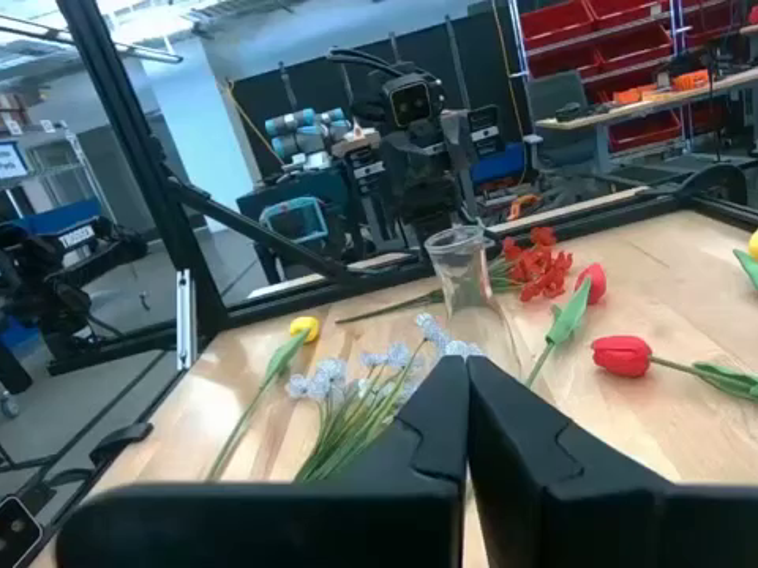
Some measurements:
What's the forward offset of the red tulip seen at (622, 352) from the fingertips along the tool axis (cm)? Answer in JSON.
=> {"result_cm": 26.0}
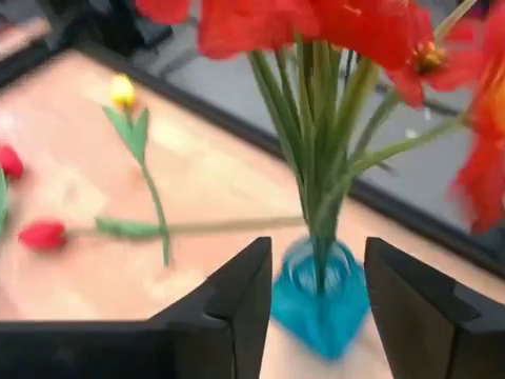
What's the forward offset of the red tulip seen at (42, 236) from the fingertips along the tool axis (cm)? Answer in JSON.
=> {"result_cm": 22.9}
